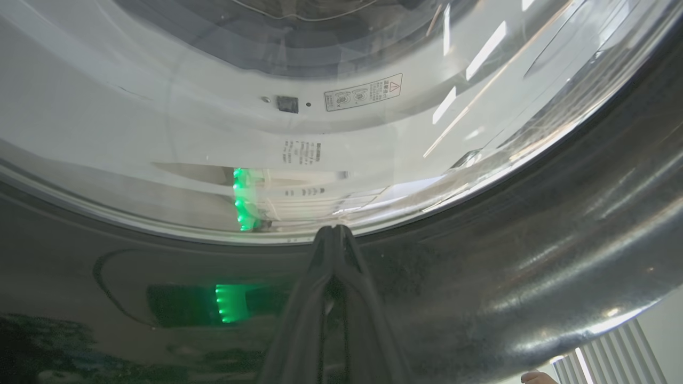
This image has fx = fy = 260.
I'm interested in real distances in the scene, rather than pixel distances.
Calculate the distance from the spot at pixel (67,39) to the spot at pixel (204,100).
Looks like 10.8 cm.
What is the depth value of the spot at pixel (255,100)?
Approximately 26.1 cm.
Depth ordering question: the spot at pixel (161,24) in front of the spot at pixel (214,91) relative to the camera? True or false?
true
